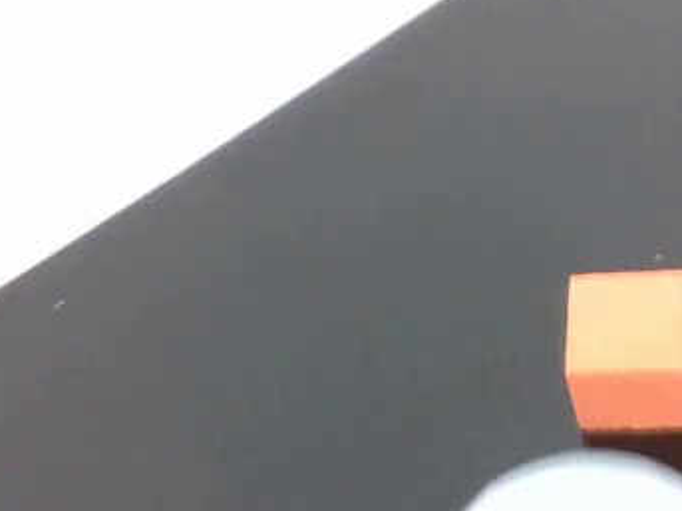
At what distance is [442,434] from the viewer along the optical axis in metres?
0.410

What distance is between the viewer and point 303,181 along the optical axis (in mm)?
511

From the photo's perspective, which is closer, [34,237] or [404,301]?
[404,301]

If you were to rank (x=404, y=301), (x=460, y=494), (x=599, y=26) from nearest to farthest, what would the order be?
(x=460, y=494) → (x=404, y=301) → (x=599, y=26)

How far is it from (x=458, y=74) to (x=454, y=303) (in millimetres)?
124

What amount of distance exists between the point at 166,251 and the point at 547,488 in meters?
0.303

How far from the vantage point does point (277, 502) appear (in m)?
0.411

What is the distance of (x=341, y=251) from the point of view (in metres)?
0.479

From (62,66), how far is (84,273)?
84mm

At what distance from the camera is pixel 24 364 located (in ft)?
1.600

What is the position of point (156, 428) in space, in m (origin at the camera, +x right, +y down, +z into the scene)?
(-0.068, 0.064, 0.448)

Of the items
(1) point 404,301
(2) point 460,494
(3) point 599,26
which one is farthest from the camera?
(3) point 599,26

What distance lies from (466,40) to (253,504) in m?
0.234

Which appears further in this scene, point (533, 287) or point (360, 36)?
point (360, 36)

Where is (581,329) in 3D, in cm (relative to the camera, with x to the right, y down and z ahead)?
(7.1, 2.2, 35.2)

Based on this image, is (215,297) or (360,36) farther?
(360,36)

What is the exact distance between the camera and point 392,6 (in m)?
0.545

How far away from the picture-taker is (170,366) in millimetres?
465

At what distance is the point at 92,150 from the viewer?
0.515 m

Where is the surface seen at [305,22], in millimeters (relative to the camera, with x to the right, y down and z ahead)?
(-15, -99, 528)

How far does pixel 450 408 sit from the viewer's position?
1.363 ft

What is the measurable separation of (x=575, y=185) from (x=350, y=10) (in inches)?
5.39

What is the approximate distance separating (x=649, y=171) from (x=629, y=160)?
1.0 cm
